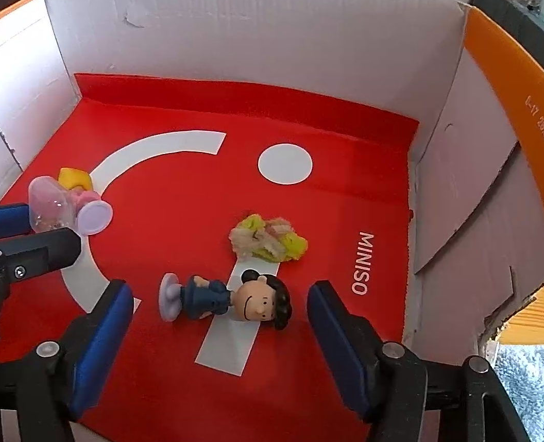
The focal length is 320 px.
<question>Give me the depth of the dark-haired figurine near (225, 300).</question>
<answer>approximately 0.125m</answer>
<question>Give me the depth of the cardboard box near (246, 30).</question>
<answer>approximately 0.161m</answer>
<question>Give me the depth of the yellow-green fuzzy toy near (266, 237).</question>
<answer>approximately 0.143m</answer>
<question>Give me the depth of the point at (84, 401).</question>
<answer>approximately 0.059m</answer>
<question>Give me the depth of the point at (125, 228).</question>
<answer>approximately 0.159m</answer>
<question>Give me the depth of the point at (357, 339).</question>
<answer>approximately 0.087m</answer>
